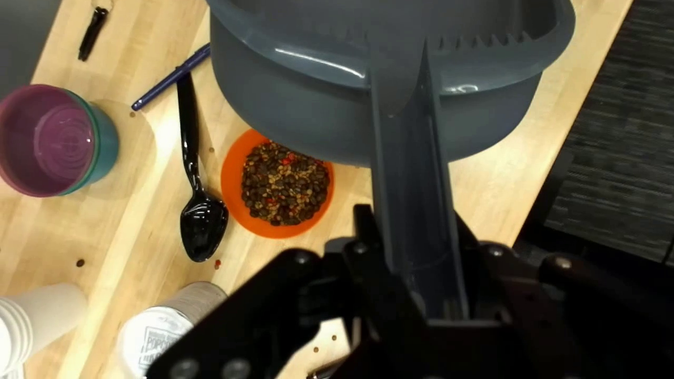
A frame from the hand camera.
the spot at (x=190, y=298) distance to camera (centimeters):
41.3
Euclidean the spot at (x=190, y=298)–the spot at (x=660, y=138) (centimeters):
162.1
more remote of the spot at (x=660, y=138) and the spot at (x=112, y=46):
spot at (x=660, y=138)
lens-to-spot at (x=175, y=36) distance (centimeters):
46.5
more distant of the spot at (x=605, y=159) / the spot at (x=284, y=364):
spot at (x=605, y=159)
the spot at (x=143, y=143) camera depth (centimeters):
47.2
